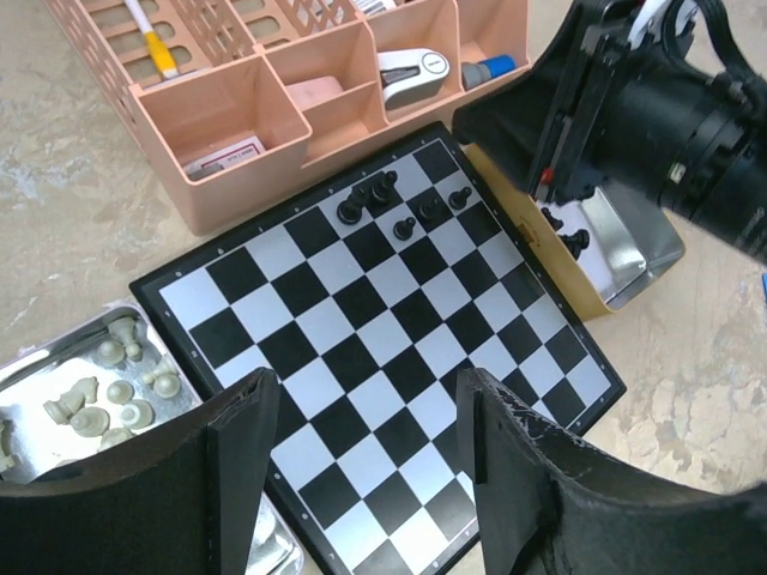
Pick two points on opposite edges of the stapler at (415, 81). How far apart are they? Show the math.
Real size ≈ 4.0 cm
Endpoints: (411, 50), (418, 100)
Size in pixels = √((418 - 411)² + (100 - 50)²) = 50 px
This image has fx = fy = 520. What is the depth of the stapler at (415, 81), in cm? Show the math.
Depth = focal length · real size / size in pixels = 520 · 4.0 / 50 = 41.6 cm
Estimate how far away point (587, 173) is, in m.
0.26
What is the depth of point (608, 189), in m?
0.49
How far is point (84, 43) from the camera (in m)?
0.34
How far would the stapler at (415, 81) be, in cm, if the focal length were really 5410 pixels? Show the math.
Depth = focal length · real size / size in pixels = 5410 · 4.0 / 50 = 432.8 cm
